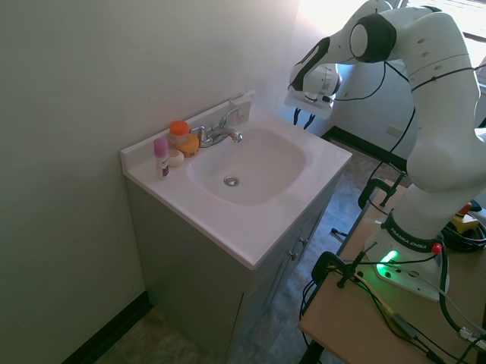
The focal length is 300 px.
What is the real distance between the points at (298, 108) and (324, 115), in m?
0.115
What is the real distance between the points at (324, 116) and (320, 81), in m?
0.222
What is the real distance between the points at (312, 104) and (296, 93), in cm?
7.8
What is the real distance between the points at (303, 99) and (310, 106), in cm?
4.2
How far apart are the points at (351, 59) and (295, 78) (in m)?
0.216
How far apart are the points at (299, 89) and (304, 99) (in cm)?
18.2
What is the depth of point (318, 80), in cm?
103.6
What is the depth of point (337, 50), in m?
0.864
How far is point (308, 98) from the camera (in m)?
1.202
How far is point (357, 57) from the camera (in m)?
0.855
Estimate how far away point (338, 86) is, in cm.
105.3
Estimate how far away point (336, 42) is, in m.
0.860
